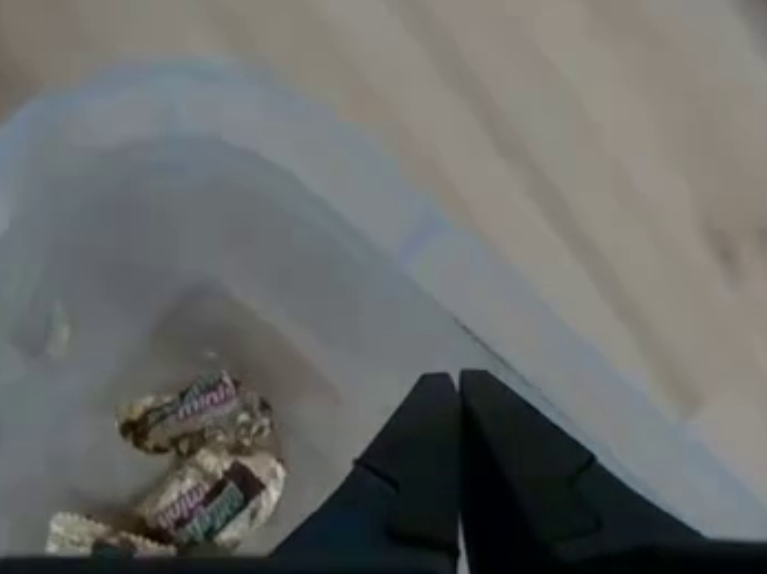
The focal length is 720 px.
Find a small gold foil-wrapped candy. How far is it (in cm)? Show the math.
Location: (213, 413)
Opposite edges: (120, 418), (268, 408)
Size in pixels = sqrt((268 - 120)^2 + (418 - 408)^2) = 148 px
True size: about 4.8 cm
Distance from the camera = focal length * true size / size in pixels = 720 * 4.8 / 148 = 23.4 cm
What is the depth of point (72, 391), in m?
0.231
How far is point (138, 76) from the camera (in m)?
0.235
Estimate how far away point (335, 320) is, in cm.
24.7
